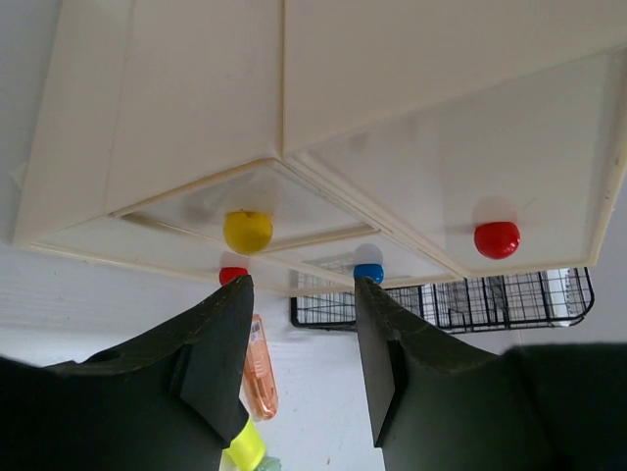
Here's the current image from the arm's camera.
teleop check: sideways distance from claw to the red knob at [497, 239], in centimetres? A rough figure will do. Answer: It comes to 8 cm to the right.
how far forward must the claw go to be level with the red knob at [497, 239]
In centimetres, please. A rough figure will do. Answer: The red knob at [497, 239]: 2 cm.
